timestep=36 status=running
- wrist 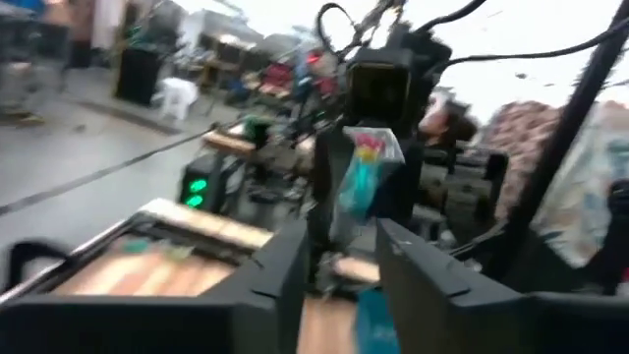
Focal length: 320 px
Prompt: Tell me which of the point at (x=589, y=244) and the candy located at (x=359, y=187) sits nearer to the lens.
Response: the candy located at (x=359, y=187)

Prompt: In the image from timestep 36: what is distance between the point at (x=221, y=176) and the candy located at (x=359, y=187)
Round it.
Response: 6 feet

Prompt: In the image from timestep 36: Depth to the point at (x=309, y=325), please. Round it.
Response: 2 feet

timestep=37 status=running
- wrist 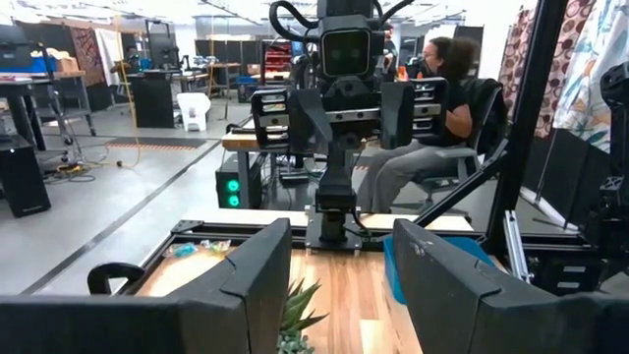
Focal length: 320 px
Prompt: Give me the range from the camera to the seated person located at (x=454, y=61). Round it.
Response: 6 feet

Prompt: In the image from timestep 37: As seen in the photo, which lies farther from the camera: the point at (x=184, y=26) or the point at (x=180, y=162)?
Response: the point at (x=184, y=26)

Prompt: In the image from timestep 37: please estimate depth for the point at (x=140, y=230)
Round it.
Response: 8 feet

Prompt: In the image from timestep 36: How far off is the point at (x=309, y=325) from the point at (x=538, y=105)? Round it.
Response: 12 feet

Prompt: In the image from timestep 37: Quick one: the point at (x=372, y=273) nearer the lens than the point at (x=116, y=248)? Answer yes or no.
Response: yes

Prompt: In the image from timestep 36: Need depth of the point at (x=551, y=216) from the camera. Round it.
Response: 8 feet

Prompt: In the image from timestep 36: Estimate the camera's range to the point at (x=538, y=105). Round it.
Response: 10 feet

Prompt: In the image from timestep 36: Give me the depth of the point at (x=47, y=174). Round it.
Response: 8 feet

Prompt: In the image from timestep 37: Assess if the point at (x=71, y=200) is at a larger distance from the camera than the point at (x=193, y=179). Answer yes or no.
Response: no

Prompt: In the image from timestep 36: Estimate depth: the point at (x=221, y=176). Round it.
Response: 6 feet

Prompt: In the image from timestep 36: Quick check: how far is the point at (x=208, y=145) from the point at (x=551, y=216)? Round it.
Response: 8 feet

